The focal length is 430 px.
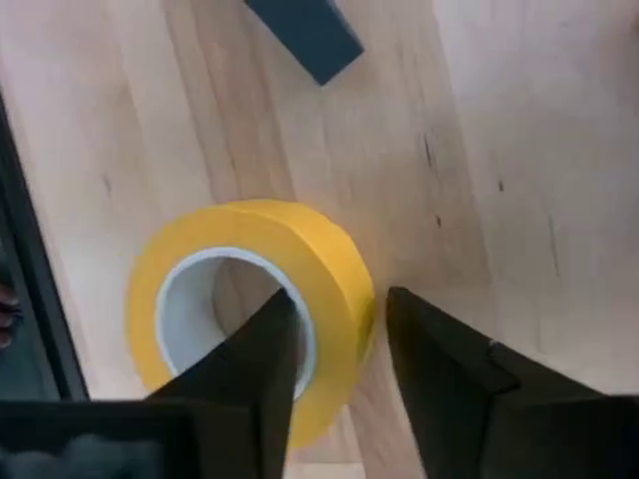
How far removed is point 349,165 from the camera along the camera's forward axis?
11.1 cm

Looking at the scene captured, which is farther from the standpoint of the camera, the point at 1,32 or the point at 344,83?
the point at 1,32

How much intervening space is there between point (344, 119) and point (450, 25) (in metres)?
0.032

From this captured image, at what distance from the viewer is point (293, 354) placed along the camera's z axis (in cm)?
9.0

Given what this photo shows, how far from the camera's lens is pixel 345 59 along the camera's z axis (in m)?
0.093

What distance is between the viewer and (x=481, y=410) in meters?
0.063

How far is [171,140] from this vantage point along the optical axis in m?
0.126

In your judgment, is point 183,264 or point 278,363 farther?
point 183,264

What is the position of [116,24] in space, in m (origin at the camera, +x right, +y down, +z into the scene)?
(-0.060, -0.063, 0.125)

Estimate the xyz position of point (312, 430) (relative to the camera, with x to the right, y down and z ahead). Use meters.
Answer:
(-0.002, 0.044, 0.099)

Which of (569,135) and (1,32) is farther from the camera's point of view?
(1,32)

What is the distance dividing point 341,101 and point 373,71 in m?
0.010

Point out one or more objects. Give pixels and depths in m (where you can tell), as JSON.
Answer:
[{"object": "yellow tape roll", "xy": [246, 313]}, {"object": "dark frame rail", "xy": [7, 228], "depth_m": 0.153}]

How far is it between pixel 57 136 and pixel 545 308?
15.2cm

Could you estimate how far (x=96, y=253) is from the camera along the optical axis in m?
0.143

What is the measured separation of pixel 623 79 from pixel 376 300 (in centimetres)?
7.3

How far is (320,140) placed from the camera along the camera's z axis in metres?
0.112

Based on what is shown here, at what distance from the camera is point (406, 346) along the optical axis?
9.2 cm
